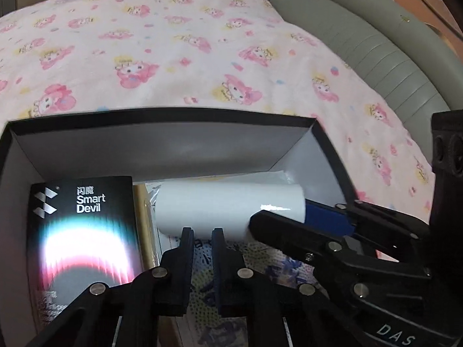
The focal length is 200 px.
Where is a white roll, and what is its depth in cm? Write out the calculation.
Location: (203, 206)
Endpoints: (228, 240), (231, 182)
Size in pixels = √((231 − 228)² + (240 − 182)²) = 58 px
Real size ≈ 3.8 cm
Depth = focal length × real size / size in pixels = 200 × 3.8 / 58 = 13.1 cm
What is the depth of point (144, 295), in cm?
6.4
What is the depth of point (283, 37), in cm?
41.7
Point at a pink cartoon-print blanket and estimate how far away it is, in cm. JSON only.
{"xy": [198, 43], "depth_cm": 39.6}
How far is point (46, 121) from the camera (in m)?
0.109
